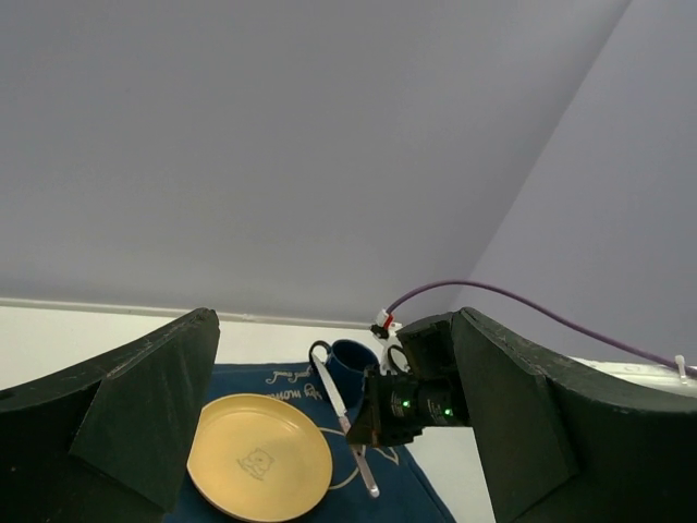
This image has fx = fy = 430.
From the viewpoint of this photo, pixel (503, 299) is 102.3 centimetres away.
A straight line from pixel (503, 299) to pixel (124, 31) would be 89.9 centimetres long.
From the lens, pixel (355, 62) is about 68.6 centimetres away.
The distance from pixel (355, 62) to pixel (194, 75) is 25.2 centimetres.
Looking through the camera, pixel (194, 75) is about 60.1 centimetres away.
Pixel (198, 182) and pixel (644, 357) sit about 82.1 centimetres from each other.
